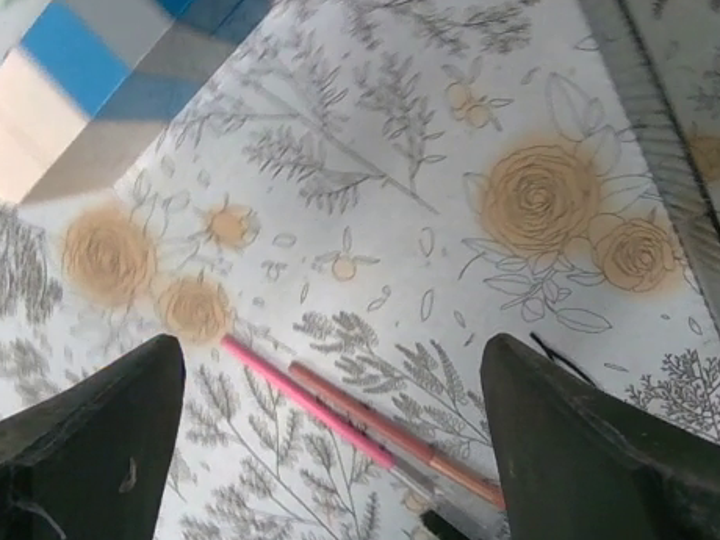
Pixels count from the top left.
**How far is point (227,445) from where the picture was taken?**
29 centimetres

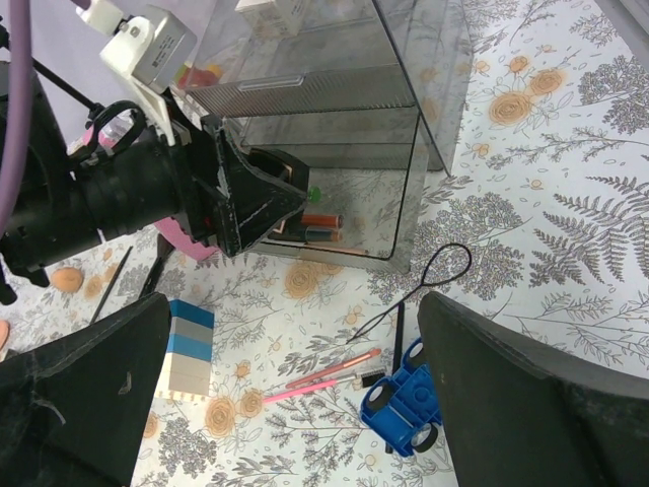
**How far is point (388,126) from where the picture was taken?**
41 centimetres

